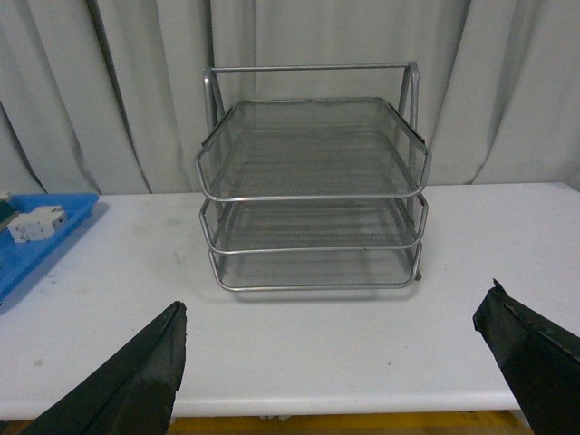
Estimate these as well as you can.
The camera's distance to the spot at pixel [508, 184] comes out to 75 cm.
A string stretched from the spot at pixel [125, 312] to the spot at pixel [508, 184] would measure 75 cm.
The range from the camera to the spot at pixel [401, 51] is 60 cm.
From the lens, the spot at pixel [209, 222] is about 43 cm away.
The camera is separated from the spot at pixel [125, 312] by 48 cm.
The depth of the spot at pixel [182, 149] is 70 cm.
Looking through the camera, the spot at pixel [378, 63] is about 59 cm away.
